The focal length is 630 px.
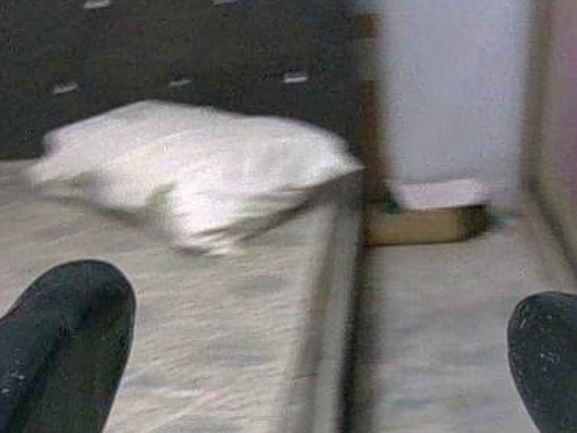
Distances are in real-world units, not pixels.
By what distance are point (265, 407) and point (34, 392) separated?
0.60 meters

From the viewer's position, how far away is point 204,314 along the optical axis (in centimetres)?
81.7

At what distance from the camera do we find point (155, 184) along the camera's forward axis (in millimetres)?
1049

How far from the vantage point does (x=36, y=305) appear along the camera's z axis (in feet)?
0.26

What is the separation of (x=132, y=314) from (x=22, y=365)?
38 mm

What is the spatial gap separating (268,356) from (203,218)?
12.44 inches

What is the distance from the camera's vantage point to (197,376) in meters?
0.70

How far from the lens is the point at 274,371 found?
2.279ft

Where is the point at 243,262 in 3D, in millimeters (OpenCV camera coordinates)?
(-68, 69, 935)

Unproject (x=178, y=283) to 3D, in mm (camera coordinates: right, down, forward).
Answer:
(-158, 98, 896)

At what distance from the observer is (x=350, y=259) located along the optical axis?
96.4 centimetres

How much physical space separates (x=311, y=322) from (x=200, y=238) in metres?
0.28

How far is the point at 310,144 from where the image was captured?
1.07 m

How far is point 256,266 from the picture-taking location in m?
0.92

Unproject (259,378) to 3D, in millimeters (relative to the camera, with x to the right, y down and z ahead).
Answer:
(-34, 181, 688)

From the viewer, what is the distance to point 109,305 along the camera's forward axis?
0.09 meters

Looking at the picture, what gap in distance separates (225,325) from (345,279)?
207 mm
